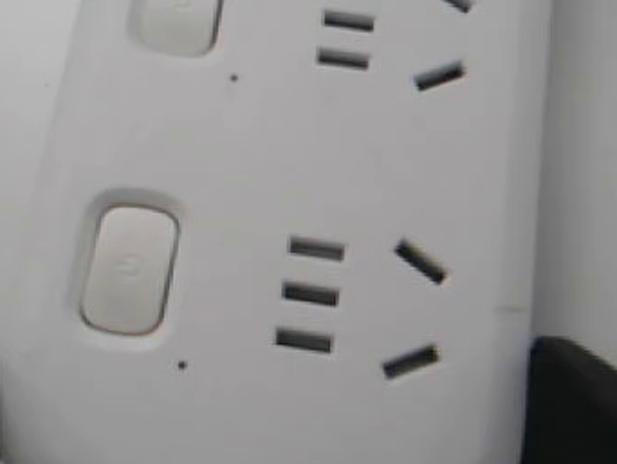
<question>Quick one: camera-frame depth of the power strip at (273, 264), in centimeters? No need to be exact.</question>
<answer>12 centimeters</answer>
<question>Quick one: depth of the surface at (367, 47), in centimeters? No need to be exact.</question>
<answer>13 centimeters</answer>
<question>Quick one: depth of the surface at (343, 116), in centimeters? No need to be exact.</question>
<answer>13 centimeters</answer>
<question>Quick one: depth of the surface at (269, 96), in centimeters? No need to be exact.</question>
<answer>13 centimeters</answer>
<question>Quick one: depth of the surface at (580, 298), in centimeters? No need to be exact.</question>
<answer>15 centimeters</answer>
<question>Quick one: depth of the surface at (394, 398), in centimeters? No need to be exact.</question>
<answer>12 centimeters</answer>
